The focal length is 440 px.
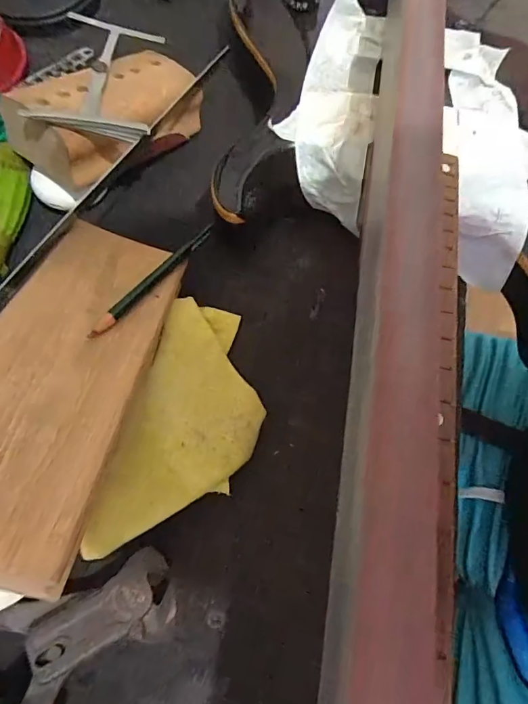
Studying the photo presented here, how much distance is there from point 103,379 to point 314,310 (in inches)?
6.08

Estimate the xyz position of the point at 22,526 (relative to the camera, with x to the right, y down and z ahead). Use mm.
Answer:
(-88, 64, 161)

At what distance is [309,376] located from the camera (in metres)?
0.294

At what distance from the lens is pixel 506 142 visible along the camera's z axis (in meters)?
0.298

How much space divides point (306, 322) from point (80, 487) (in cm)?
18.2

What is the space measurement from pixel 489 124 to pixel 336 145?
0.110 meters

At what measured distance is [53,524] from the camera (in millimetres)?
165

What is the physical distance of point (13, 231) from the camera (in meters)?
0.311

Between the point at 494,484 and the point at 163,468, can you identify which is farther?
the point at 494,484

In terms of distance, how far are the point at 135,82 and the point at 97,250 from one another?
14.3 cm

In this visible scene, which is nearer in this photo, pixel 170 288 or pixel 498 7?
pixel 170 288

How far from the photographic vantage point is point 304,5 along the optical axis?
35.0cm

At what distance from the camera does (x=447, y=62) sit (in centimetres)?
32.0

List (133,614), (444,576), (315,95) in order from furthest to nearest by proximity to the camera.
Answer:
1. (315,95)
2. (133,614)
3. (444,576)

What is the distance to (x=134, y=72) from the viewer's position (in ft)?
1.079

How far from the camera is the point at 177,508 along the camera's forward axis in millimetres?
240

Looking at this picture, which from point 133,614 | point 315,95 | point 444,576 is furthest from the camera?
point 315,95

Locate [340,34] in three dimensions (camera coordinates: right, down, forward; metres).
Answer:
(0.056, -0.232, 0.322)

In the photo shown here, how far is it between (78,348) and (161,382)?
53 millimetres

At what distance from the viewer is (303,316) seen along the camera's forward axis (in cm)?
31.0

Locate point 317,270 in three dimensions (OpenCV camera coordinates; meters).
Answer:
(0.038, -0.059, 0.318)

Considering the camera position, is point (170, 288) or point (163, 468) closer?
point (163, 468)
